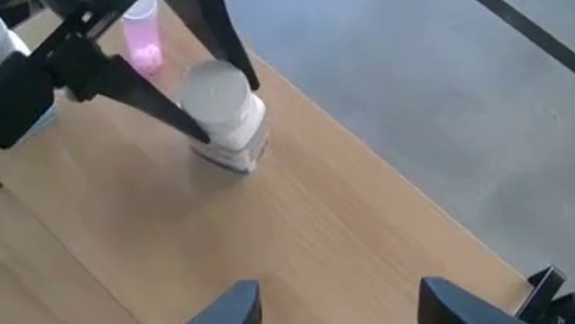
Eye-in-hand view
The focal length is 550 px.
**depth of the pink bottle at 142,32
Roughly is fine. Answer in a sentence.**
Along the camera's viewing axis, the pink bottle at 142,32 is 36 centimeters out.

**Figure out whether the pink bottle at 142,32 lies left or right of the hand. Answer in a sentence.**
To center on the pink bottle at 142,32, the arm must translate left.

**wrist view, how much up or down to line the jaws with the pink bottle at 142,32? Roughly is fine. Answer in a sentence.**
In the wrist camera image, the vertical offset of the pink bottle at 142,32 from the gripper's pointing line is 4 centimeters up.

